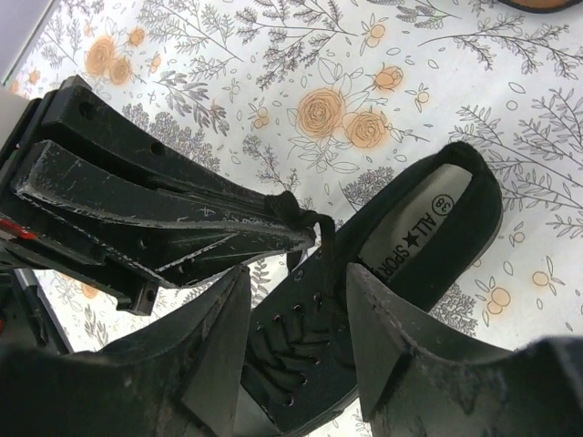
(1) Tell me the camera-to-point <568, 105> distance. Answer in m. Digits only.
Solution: 0.228
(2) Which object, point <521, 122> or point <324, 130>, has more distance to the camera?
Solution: point <324, 130>
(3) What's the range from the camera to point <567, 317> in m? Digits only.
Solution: 0.217
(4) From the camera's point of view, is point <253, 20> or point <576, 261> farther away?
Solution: point <253, 20>
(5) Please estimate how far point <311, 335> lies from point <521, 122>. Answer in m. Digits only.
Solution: 0.182
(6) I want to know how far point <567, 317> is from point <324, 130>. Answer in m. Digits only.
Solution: 0.197
